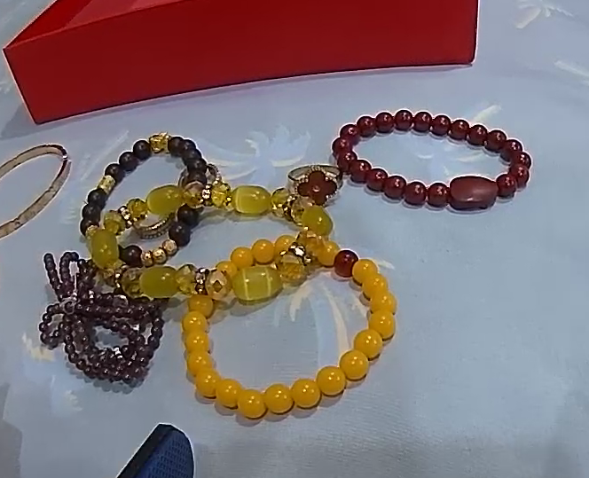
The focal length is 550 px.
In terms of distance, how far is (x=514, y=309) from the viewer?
5.67 inches

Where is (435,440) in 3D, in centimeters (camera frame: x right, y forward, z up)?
(3.3, 12.3, -4.8)

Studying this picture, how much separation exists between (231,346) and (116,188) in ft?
0.34

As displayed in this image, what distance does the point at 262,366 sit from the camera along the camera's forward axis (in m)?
0.15

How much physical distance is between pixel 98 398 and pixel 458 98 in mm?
181

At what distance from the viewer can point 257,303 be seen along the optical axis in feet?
0.54

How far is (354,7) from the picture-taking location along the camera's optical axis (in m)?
0.23

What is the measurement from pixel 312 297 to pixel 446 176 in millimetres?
68

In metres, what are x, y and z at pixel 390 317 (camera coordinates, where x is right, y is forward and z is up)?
(0.026, 0.145, -0.021)

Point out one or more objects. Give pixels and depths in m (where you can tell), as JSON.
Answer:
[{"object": "empty red box", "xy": [255, 50], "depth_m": 0.246}, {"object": "thin gold bangle", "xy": [60, 167]}, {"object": "dark red bracelet", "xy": [471, 193]}]

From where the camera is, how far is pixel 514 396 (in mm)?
126

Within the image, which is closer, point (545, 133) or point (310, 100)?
point (545, 133)

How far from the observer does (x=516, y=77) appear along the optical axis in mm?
231

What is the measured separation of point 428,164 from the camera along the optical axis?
0.20 meters

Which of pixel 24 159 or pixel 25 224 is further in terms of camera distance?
pixel 24 159

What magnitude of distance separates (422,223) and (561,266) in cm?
4.7

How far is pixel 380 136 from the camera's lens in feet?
0.69

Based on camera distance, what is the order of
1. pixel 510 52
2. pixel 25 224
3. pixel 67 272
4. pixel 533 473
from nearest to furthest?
pixel 533 473 → pixel 67 272 → pixel 25 224 → pixel 510 52
